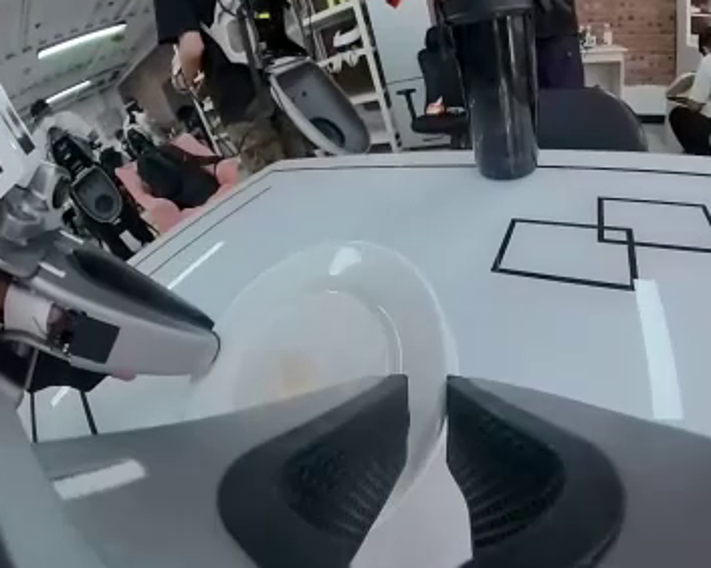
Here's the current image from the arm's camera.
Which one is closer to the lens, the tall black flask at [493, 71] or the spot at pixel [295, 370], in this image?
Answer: the spot at pixel [295, 370]
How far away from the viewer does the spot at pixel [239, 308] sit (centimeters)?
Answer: about 16.4 centimeters
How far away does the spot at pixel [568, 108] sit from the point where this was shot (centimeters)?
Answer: about 48.1 centimeters
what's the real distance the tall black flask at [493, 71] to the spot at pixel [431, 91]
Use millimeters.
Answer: about 2171 millimeters
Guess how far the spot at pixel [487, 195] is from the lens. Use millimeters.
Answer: about 265 millimeters
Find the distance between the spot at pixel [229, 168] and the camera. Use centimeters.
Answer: about 198.4 centimeters
